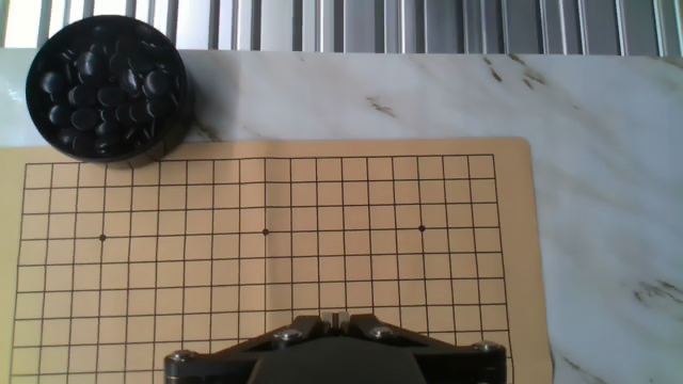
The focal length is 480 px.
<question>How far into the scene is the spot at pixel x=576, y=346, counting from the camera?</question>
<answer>16.8 inches</answer>
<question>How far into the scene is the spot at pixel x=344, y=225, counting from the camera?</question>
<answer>17.2 inches</answer>
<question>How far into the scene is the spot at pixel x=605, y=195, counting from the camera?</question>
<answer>17.8 inches</answer>
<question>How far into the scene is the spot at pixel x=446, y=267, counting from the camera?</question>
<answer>17.1 inches</answer>
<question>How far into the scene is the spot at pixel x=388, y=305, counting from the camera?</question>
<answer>16.7 inches</answer>
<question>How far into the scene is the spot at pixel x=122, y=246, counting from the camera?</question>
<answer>16.8 inches</answer>
